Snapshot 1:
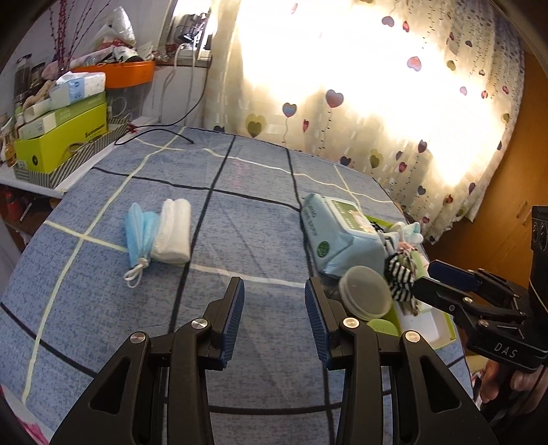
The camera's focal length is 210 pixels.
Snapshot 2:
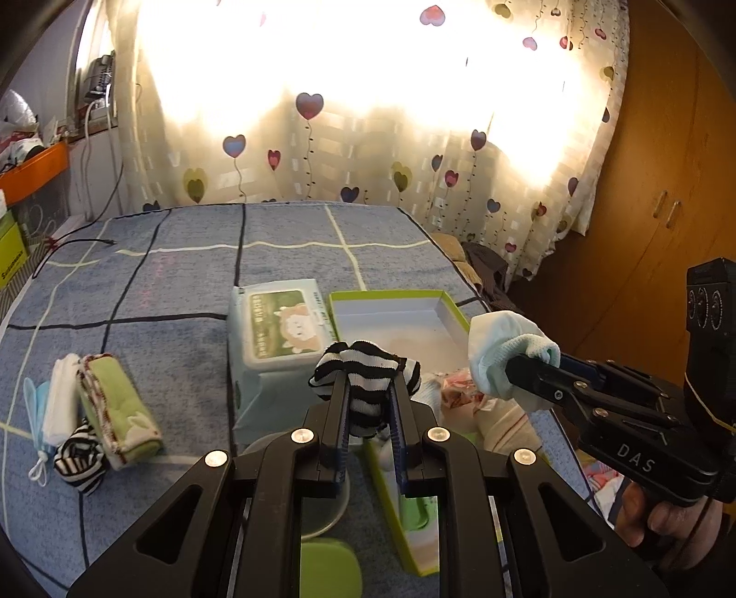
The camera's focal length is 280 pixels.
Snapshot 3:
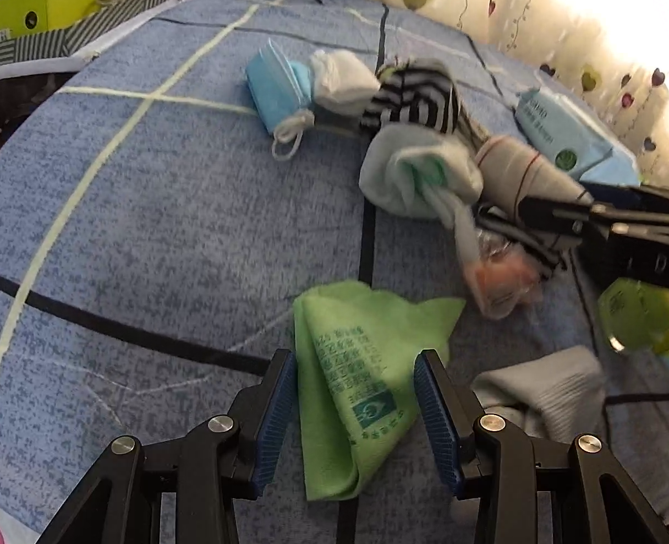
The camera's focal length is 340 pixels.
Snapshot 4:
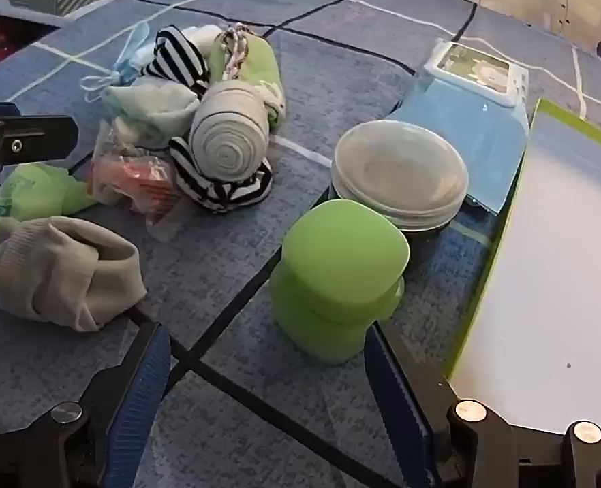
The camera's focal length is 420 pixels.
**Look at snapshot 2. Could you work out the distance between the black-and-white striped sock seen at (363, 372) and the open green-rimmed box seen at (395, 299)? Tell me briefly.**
~233 millimeters

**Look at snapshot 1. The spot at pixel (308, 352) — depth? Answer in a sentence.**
The depth is 201 millimeters.

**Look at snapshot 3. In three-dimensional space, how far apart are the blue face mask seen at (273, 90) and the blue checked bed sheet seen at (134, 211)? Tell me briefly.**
Just about 113 millimeters.

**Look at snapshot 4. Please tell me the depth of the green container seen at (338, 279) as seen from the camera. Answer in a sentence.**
Its depth is about 157 millimeters.

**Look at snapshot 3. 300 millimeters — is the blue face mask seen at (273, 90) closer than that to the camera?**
yes

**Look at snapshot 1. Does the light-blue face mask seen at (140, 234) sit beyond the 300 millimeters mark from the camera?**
no

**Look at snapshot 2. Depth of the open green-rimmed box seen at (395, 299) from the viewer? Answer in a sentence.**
That's 338 millimeters.

